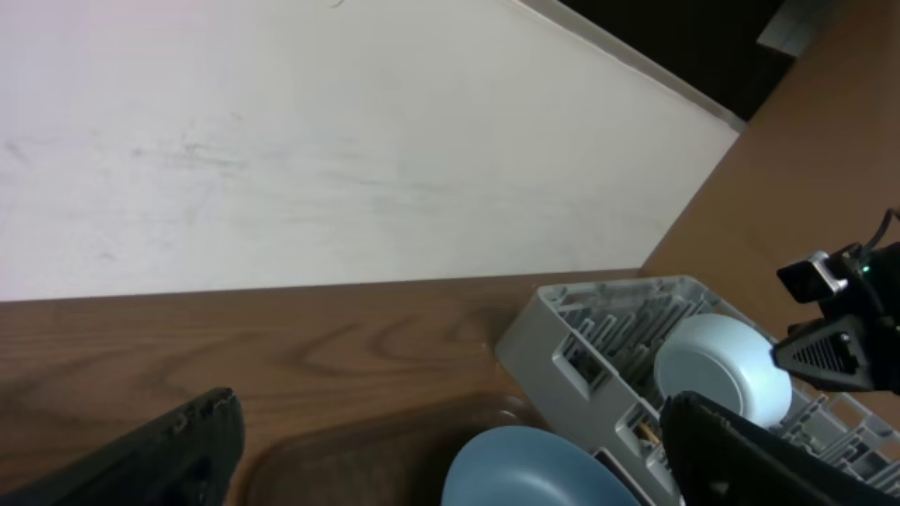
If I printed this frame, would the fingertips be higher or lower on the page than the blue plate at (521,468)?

The fingertips are higher in the frame.

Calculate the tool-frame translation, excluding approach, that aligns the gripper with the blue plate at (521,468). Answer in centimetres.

The in-plane displacement from the gripper axis to the blue plate at (521,468) amounts to 6.1 cm right and 28.1 cm down.

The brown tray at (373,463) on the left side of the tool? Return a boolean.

True

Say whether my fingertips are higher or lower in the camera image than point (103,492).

In the camera image, the fingertips appear higher than point (103,492).

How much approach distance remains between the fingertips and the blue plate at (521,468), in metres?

0.210 m along the approach axis.

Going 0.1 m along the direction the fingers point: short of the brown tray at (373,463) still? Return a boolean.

True

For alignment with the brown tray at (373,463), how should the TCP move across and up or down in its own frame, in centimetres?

It's 6.7 cm left and 25.1 cm down in the gripper's frame.

